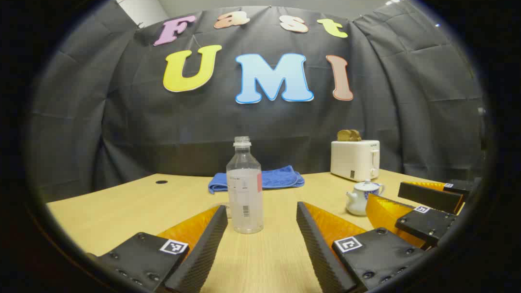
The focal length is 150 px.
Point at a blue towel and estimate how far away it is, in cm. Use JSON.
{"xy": [281, 177], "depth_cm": 58.0}
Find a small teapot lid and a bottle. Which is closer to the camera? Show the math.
Small teapot lid: at (365, 186), depth ~ 27.8 cm
Bottle: at (243, 166), depth ~ 25.0 cm
Comparison: 25.0 < 27.8
Answer: bottle
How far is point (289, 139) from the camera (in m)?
0.697
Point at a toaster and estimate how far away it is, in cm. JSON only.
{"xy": [354, 160], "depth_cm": 49.1}
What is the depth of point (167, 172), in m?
0.705
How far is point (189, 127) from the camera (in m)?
0.694
